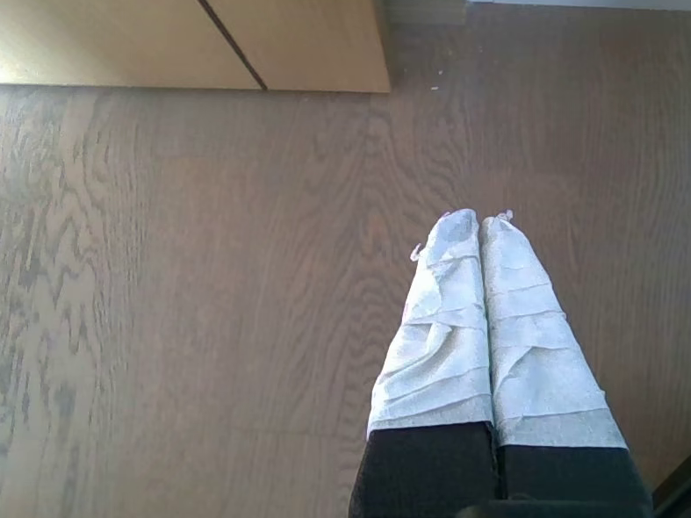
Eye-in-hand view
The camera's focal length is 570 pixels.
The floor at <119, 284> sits 74.8 centimetres from the camera.
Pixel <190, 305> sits 73.0 centimetres from the camera.
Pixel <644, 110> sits 67.9 centimetres from the camera.
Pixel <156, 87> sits 75.8 centimetres from the camera.
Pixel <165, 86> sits 75.5 centimetres from the camera.
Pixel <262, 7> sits 55.5 centimetres from the camera.
